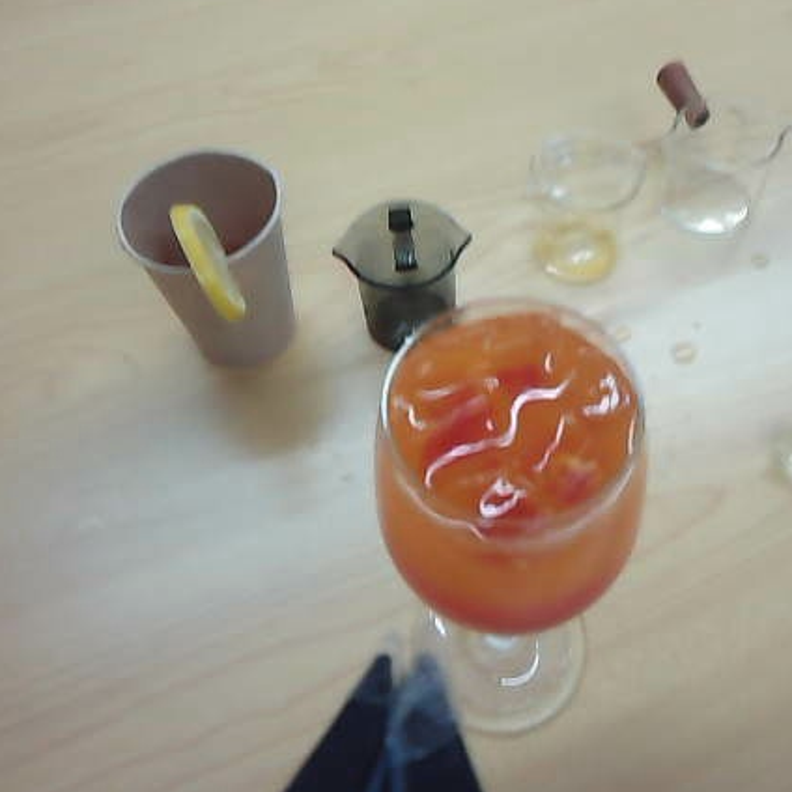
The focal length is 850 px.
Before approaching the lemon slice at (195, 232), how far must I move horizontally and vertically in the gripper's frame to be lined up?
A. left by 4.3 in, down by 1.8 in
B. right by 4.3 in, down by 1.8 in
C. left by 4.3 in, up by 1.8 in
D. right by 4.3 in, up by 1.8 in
A. left by 4.3 in, down by 1.8 in

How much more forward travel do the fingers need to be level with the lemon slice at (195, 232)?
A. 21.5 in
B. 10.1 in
B. 10.1 in

